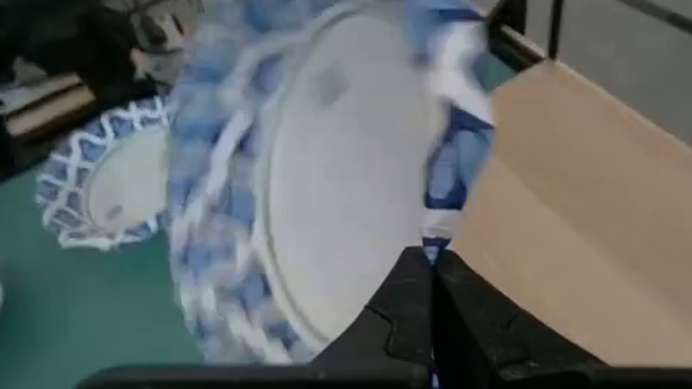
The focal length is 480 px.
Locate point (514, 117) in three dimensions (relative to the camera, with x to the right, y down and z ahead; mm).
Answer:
(141, -64, 383)

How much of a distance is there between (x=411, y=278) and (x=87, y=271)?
1.444 feet

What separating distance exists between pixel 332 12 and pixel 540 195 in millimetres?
244

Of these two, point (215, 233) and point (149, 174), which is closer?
point (215, 233)

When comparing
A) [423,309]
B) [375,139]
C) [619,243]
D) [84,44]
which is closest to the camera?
[423,309]

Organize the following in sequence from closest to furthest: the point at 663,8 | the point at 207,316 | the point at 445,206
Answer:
the point at 445,206 < the point at 207,316 < the point at 663,8

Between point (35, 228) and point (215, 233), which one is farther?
point (35, 228)

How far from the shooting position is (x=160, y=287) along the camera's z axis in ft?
1.378

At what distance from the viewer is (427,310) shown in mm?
73

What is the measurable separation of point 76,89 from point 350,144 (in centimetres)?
58.7

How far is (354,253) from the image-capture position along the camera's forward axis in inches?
6.00

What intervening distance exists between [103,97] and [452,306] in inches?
21.97

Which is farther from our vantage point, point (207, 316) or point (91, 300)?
point (91, 300)

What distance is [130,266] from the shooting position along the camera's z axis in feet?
1.443

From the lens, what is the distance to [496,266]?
30.9cm

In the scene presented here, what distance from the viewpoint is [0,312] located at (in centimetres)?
44.1

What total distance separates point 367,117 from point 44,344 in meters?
0.396

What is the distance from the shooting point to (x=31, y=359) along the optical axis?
406 mm

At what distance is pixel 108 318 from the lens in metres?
0.413

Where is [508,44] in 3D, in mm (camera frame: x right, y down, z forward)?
(173, -160, 486)

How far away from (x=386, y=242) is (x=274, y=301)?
0.158 ft

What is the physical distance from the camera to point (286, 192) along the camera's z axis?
16.9 cm

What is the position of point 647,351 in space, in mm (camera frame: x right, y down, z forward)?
(173, 90, 257)
